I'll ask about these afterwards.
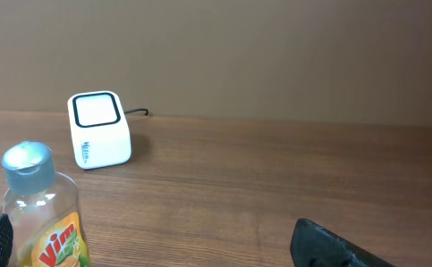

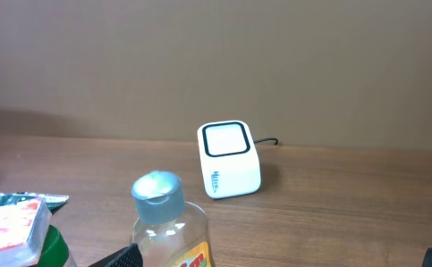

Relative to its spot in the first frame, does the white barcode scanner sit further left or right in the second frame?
Right

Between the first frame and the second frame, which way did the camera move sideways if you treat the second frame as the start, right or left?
Right

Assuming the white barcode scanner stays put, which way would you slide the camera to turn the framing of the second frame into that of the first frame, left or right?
Right

